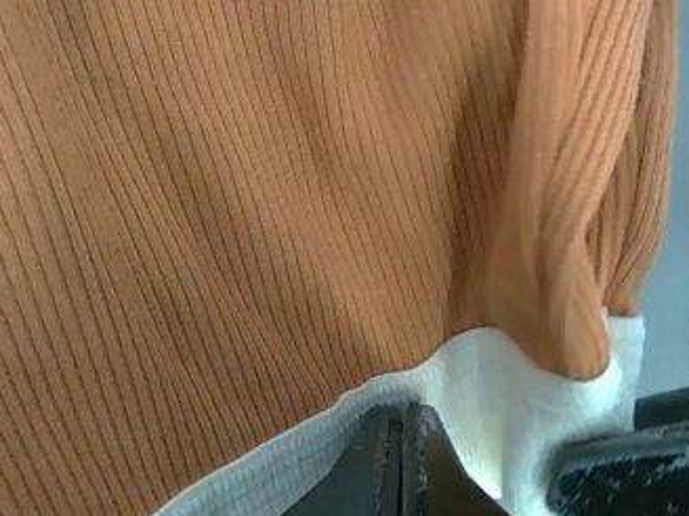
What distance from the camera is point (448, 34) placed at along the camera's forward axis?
13.4 cm

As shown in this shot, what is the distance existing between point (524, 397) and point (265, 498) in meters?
0.046

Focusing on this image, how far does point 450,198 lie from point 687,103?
90 mm

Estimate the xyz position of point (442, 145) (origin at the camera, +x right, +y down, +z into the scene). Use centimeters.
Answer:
(1.6, -1.8, 13.7)

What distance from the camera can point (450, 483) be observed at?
10.2 centimetres

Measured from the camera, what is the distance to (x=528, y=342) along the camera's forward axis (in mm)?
137

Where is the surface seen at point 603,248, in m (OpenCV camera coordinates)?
(0.042, -0.001, 0.131)

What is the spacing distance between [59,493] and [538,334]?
0.076 metres

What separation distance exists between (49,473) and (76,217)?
0.033 metres

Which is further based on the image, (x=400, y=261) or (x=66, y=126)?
(x=400, y=261)

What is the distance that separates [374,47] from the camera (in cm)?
13.1

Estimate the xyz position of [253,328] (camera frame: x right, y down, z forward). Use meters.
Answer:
(-0.014, 0.011, 0.125)

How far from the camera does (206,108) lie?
11.7cm

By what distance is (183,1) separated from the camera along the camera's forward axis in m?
0.115

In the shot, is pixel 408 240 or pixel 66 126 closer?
pixel 66 126

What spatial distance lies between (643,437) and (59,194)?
3.37 inches

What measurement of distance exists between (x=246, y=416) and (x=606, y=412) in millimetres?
55

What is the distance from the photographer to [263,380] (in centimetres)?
12.6

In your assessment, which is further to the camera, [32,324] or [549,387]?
[549,387]

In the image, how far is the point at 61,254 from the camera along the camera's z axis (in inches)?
4.20

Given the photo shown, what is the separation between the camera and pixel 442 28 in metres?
0.134
